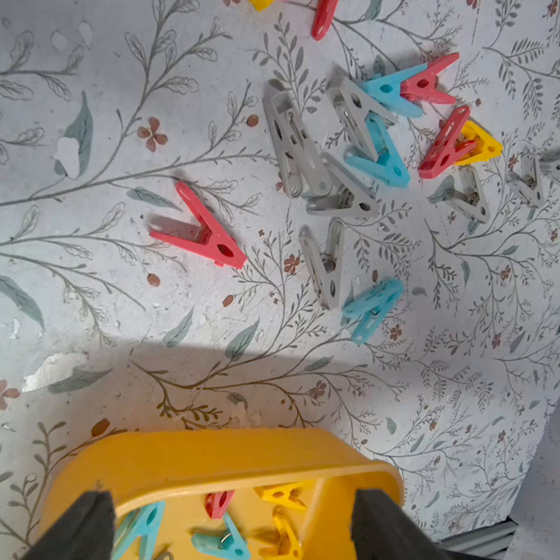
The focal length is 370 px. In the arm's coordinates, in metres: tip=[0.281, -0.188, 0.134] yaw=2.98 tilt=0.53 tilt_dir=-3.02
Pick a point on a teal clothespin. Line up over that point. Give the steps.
Teal clothespin: pixel (389, 170)
Where the gripper would land: (125, 326)
Offset right in the picture: about 0.179 m
Offset up in the picture: about 0.075 m
Picture right, in the arm's axes = (cos(yaw), sin(yaw)) = (cos(2.98), sin(2.98)) = (-0.987, 0.161)
Picture up, in the arm's axes = (-sin(yaw), cos(yaw)) = (-0.161, -0.987)
Move = offset right * picture right + offset up * picture up = 0.179 * (-0.987, 0.161) + 0.075 * (-0.161, -0.987) = (-0.189, -0.045) m
Goal = tip + move = (0.281, -0.188) + (-0.189, -0.045) = (0.092, -0.233) m
Distance to move = sqrt((-0.189)^2 + (-0.045)^2) = 0.194 m
Lined up before moving (within 0.02 m)? 0.194 >= 0.02, so no
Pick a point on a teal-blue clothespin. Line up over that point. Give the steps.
Teal-blue clothespin: pixel (370, 307)
Where the gripper would land: (125, 326)
Offset right in the picture: about 0.178 m
Offset up in the picture: about -0.019 m (as if seen from straight overhead; perspective puts the point's pixel above the landing spot)
Picture right, in the arm's axes = (cos(yaw), sin(yaw)) = (cos(2.98), sin(2.98)) = (-0.987, 0.161)
Picture up, in the arm's axes = (-sin(yaw), cos(yaw)) = (-0.161, -0.987)
Move = offset right * picture right + offset up * picture up = 0.178 * (-0.987, 0.161) + (-0.019) * (-0.161, -0.987) = (-0.173, 0.047) m
Goal = tip + move = (0.281, -0.188) + (-0.173, 0.047) = (0.108, -0.141) m
Distance to move = sqrt((-0.173)^2 + 0.047^2) = 0.179 m
Lined up before moving (within 0.02 m)? 0.179 >= 0.02, so no
